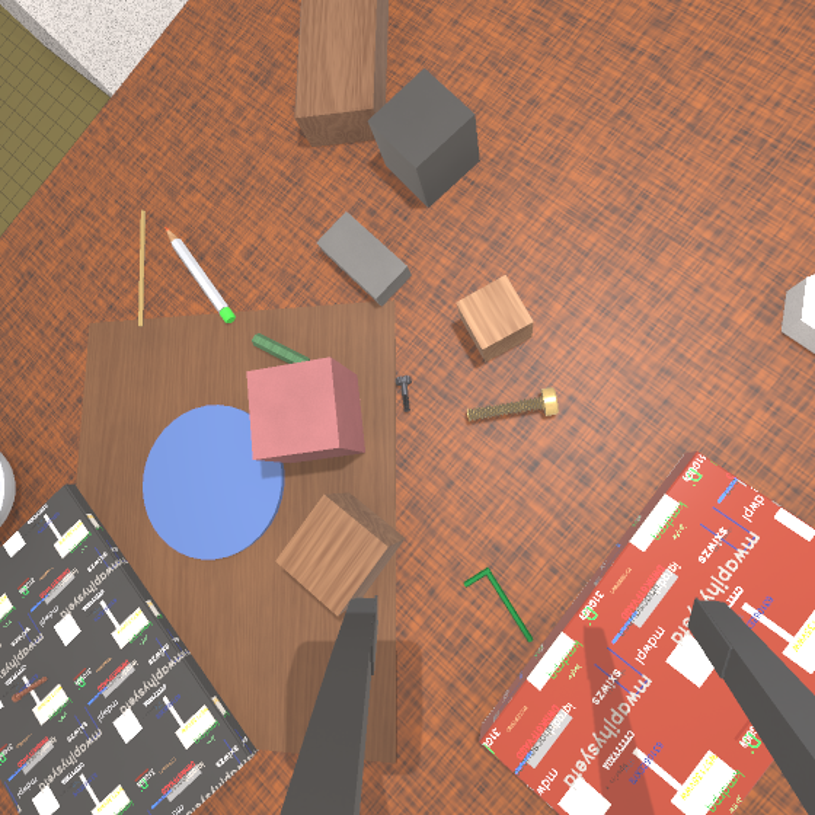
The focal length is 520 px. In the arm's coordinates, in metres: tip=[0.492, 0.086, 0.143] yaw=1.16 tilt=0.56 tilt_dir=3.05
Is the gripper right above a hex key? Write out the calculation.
Hex key: pixel (502, 597)
Spot straight below the gripper: (524, 547)
Offset right in the picture ≈ -0.012 m
Offset up in the picture ≈ -0.027 m
Picture right, in the arm's axes = (cos(yaw), sin(yaw)) = (cos(1.16), sin(1.16)) = (0.399, 0.917)
Picture up, in the arm's axes = (-sin(yaw), cos(yaw)) = (-0.917, 0.399)
Move = offset right · picture right + offset up · picture up = -0.012 · (0.399, 0.917) + (-0.027) · (-0.917, 0.399) = (0.020, -0.022) m
Target = tip + move = (0.492, 0.086) + (0.020, -0.022) = (0.512, 0.064) m
Length of the move = √(0.020² + (-0.022)²) = 0.030 m
Lined up (within 0.02 m)? 0.030 ≥ 0.02, so no
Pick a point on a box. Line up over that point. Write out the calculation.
Box: pixel (639, 665)
Spot straight below the gripper: (524, 547)
Offset right in the picture ≈ 0.052 m
Offset up in the picture ≈ -0.052 m
Picture right, in the arm's axes = (cos(yaw), sin(yaw)) = (cos(1.16), sin(1.16)) = (0.399, 0.917)
Picture up, in the arm's axes = (-sin(yaw), cos(yaw)) = (-0.917, 0.399)
Move = offset right · picture right + offset up · picture up = 0.052 · (0.399, 0.917) + (-0.052) · (-0.917, 0.399) = (0.068, 0.027) m
Target = tip + move = (0.492, 0.086) + (0.068, 0.027) = (0.560, 0.113) m
Length of the move = √(0.068² + 0.027²) = 0.073 m
Lined up already (within 0.02 m)? 0.073 ≥ 0.02, so no
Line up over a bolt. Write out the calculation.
Bolt: pixel (518, 406)
Spot straight below the gripper: (524, 547)
Offset right in the picture ≈ -0.002 m
Offset up in the picture ≈ 0.077 m
Picture right, in the arm's axes = (cos(yaw), sin(yaw)) = (cos(1.16), sin(1.16)) = (0.399, 0.917)
Picture up, in the arm's axes = (-sin(yaw), cos(yaw)) = (-0.917, 0.399)
Move = offset right · picture right + offset up · picture up = -0.002 · (0.399, 0.917) + 0.077 · (-0.917, 0.399) = (-0.071, 0.029) m
Target = tip + move = (0.492, 0.086) + (-0.071, 0.029) = (0.421, 0.115) m
Length of the move = √((-0.071)² + 0.029²) = 0.077 m
Lined up already (within 0.02 m)? 0.077 ≥ 0.02, so no
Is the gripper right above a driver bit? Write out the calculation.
Driver bit: pixel (277, 350)
Spot straight below the gripper: (524, 547)
Offset right in the picture ≈ -0.147 m
Offset up in the picture ≈ 0.116 m
Picture right, in the arm's axes = (cos(yaw), sin(yaw)) = (cos(1.16), sin(1.16)) = (0.399, 0.917)
Picture up, in the arm's axes = (-sin(yaw), cos(yaw)) = (-0.917, 0.399)
Move = offset right · picture right + offset up · picture up = -0.147 · (0.399, 0.917) + 0.116 · (-0.917, 0.399) = (-0.165, -0.089) m
Target = tip + move = (0.492, 0.086) + (-0.165, -0.089) = (0.327, -0.003) m
Length of the move = √((-0.165)² + (-0.089)²) = 0.187 m
Lined up (within 0.02 m)? 0.187 ≥ 0.02, so no
